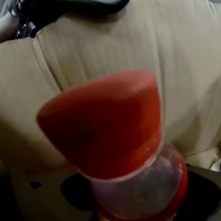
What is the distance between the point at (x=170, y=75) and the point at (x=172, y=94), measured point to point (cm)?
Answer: That's roughly 5.6 centimeters.
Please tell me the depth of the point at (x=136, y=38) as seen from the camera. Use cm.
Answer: 17.7 centimeters from the camera.
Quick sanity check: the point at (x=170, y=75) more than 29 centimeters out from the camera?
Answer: No.
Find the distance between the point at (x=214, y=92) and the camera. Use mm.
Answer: Maybe 145 millimeters.
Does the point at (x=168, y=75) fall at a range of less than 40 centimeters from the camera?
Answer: Yes.
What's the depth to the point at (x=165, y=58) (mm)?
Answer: Roughly 174 millimeters.
